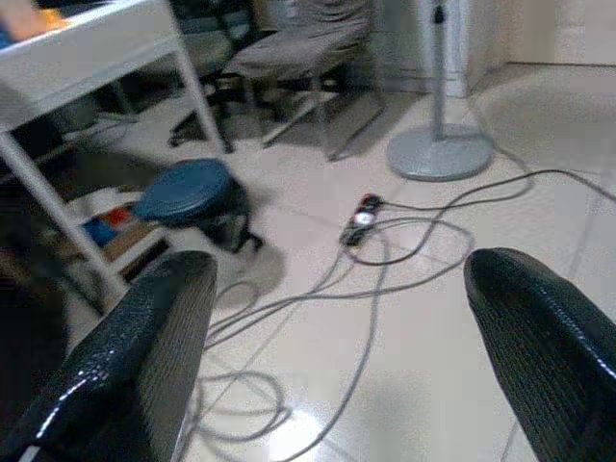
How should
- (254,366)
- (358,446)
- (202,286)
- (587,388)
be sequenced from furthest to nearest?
(254,366)
(358,446)
(202,286)
(587,388)

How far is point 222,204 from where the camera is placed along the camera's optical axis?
103.0 cm

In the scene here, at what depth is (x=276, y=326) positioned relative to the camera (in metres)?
1.031

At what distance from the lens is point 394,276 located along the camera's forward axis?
3.481 feet

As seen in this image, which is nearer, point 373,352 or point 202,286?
point 202,286

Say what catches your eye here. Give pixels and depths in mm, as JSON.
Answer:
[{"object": "power strip", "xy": [359, 213], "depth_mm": 1239}]

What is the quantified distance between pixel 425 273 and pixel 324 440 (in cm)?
48.7

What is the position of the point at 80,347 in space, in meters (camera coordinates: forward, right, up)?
(0.064, -0.038, -0.019)

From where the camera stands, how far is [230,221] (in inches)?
41.66

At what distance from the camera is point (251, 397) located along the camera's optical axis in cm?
90.1

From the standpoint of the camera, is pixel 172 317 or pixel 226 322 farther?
pixel 226 322

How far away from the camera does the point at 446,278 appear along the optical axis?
3.351 ft

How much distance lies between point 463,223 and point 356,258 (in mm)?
331

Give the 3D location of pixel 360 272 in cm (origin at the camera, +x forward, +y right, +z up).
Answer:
(109.9, 13.7, -12.1)

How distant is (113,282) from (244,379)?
20.61 inches

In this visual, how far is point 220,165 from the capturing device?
1.076m

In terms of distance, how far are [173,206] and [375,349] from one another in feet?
1.993

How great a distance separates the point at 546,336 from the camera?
0.232 feet
